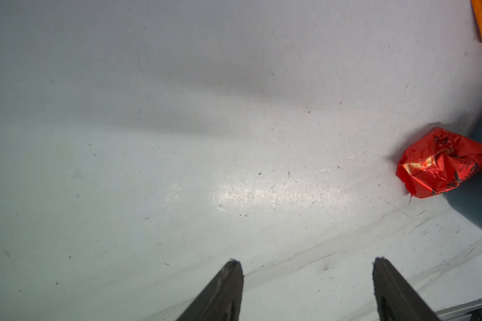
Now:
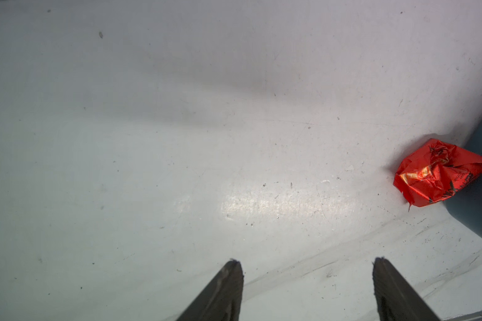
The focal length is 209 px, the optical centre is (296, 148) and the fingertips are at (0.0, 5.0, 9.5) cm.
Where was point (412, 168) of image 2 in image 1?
[415, 157]
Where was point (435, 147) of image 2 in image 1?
[440, 136]
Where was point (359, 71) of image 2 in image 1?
[364, 52]
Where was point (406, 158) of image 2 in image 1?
[410, 148]
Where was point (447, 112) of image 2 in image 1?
[453, 100]
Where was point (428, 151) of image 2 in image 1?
[432, 140]
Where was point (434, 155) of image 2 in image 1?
[438, 145]
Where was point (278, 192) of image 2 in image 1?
[274, 182]
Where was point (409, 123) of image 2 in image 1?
[413, 110]
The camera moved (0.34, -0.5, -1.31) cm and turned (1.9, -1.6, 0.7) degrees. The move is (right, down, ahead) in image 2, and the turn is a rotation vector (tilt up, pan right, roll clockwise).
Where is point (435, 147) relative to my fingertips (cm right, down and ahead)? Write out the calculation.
In image 1: (440, 136)
Lens distortion: small
Without the rotation = (440, 136) rotated by (-1.9, 1.6, -0.7) degrees = (448, 141)
Disparity in x = 448 - 435 = 13 px
Pixels from centre = 448 - 296 = 152 px
Depth = (focal length × move right - pixels from centre × move ahead) / disparity = (209 × 0.34 - 152 × (-1.31)) / 13 = (71.06 - (-199.12)) / 13 = 270.18 / 13 = 20.8 cm
Right of the camera = (x - centre x) × depth / focal length = (435 - 296) × 20.8 / 209 = 13.8 cm
Down from the camera = (y - centre y) × depth / focal length = (147 - 148) × 20.8 / 209 = -0.1 cm
From the fingertips = (right, down, depth) - fingertips = (13.8, -0.1, 20.8) - (0.0, 5.0, 9.5) = (13.8, -5.1, 11.3) cm
Would the fingertips close on that exact spot? no
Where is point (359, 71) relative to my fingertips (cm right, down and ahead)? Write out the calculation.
In image 1: (364, 52)
Lens distortion: small
Without the rotation = (364, 52) rotated by (-1.9, 1.6, -0.7) degrees = (368, 59)
Disparity in y = 59 - 71 = -12 px
Pixels from centre = 59 - 148 = -89 px
Depth = (focal length × move down - pixels from centre × move ahead) / disparity = (209 × (-0.5) - (-89) × (-1.31)) / (-12) = (-104.5 - 116.59) / (-12) = -221.09 / (-12) = 18.4 cm
Right of the camera ≈ 5.6 cm
Down from the camera ≈ -6.3 cm
From the fingertips = (right, down, depth) - fingertips = (5.6, -6.3, 18.4) - (0.0, 5.0, 9.5) = (5.6, -11.3, 8.9) cm
Would the fingertips close on that exact spot? no
